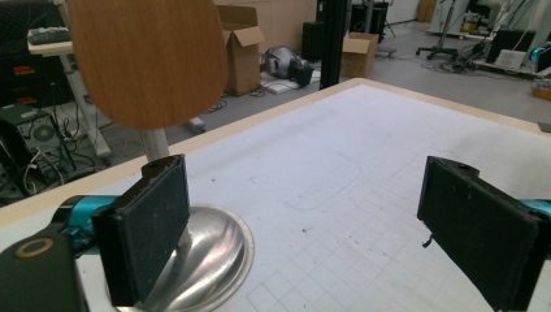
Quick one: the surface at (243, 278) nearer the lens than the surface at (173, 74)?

no

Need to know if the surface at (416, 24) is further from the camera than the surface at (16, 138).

yes

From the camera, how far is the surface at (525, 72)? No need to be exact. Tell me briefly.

9 feet from the camera.

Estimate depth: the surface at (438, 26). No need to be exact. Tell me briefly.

15 feet, roughly.

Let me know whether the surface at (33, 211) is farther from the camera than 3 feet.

no

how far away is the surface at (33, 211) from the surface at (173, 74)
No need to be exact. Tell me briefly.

Straight line: 1 foot.

